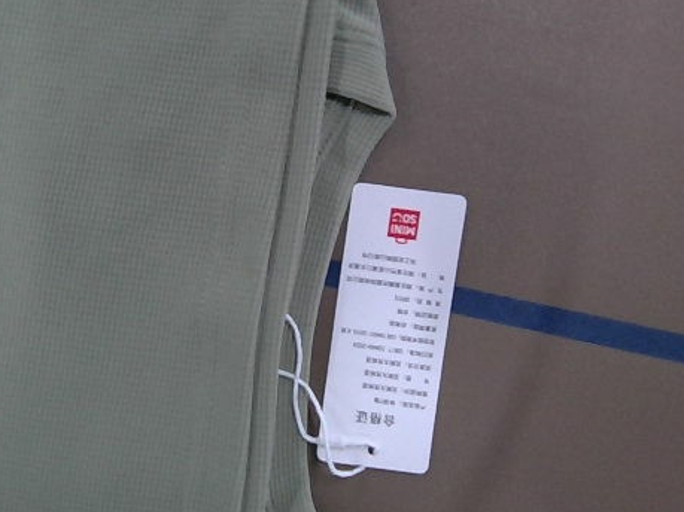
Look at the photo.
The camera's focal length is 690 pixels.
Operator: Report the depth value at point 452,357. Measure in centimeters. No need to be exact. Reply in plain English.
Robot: Its depth is about 24cm.
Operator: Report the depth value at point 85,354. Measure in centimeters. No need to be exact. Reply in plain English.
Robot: Its depth is about 24cm.
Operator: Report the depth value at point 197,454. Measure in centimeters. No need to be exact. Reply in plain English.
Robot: Its depth is about 24cm.
